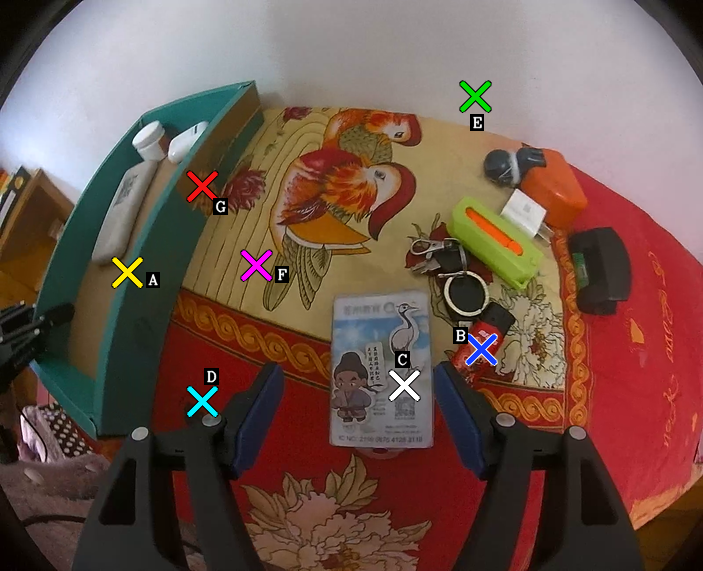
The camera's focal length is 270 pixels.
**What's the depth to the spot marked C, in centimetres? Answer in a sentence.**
The distance from the camera to the spot marked C is 13 cm.

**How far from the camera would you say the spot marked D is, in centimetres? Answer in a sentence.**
From where the picture was taken, the spot marked D is about 14 cm away.

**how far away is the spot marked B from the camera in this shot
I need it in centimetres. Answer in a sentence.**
The distance from the camera to the spot marked B is 13 cm.

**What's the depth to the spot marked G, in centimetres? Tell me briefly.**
The depth of the spot marked G is 17 cm.

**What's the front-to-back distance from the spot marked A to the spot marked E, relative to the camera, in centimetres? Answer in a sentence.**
The spot marked E is farther from the camera than the spot marked A by 7 cm.

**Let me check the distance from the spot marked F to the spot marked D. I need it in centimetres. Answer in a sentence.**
The estimated distance from the spot marked D to the spot marked F is 10 cm.

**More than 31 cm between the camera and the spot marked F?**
No.

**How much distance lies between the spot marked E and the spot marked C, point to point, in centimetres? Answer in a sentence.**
In the real scene, the spot marked E and the spot marked C are separated by 26 cm, point to point.

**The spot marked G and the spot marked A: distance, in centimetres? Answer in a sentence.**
As the crow flies, the spot marked G to the spot marked A is 9 cm.

